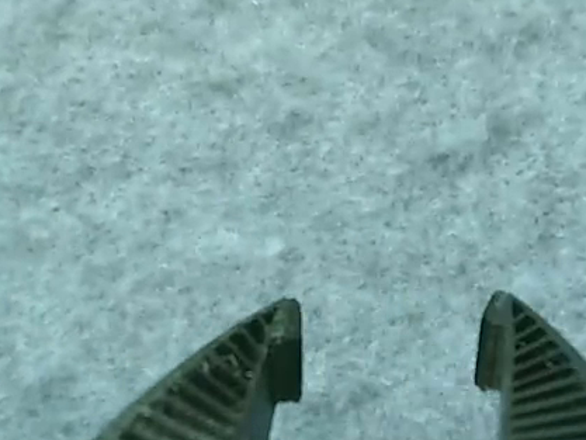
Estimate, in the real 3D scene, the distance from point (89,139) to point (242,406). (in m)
0.092 m
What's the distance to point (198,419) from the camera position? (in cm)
9.5 cm
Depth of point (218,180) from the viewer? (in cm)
15.9 cm
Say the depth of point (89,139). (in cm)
16.4 cm
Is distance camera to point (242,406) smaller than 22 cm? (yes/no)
Yes
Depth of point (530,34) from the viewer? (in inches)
6.2 in
